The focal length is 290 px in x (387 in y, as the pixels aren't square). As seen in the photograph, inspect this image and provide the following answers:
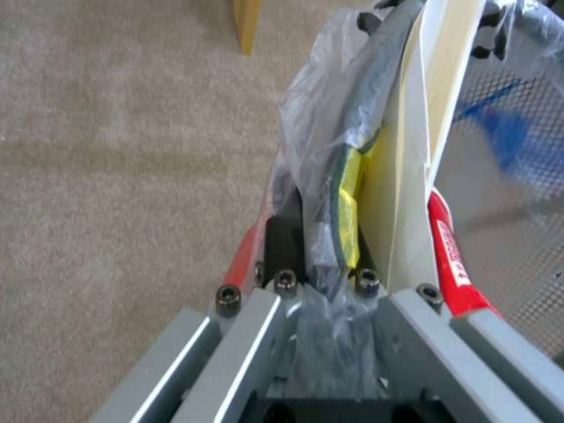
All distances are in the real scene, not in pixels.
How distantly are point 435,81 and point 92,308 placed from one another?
1.441 ft

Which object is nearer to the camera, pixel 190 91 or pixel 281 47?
pixel 190 91

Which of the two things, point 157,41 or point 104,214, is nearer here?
point 104,214

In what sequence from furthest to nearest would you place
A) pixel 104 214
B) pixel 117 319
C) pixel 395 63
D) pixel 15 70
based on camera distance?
pixel 15 70 → pixel 104 214 → pixel 117 319 → pixel 395 63

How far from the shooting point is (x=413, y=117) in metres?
0.13

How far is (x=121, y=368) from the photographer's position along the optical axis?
368 mm

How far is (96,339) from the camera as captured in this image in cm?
37.3

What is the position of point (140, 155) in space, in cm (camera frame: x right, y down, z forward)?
(-25.1, -7.3, 50.8)

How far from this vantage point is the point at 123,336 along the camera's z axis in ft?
1.26

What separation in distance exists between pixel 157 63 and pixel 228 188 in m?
0.28

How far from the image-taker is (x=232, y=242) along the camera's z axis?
1.605ft

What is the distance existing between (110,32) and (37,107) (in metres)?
0.21

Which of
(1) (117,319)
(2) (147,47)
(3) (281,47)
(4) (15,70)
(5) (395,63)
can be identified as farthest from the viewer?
(3) (281,47)

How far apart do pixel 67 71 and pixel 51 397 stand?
444mm

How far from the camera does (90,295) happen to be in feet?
1.29

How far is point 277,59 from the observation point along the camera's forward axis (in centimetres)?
76.4

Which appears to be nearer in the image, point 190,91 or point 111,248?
point 111,248

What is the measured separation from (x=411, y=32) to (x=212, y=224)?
1.352 ft

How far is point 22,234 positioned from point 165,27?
472mm

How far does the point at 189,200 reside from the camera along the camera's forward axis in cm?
49.9

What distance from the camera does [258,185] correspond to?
0.56 meters

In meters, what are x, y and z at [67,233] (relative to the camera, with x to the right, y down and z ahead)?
(-0.315, 0.025, 0.418)

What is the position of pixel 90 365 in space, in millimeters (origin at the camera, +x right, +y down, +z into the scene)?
(-241, 146, 360)
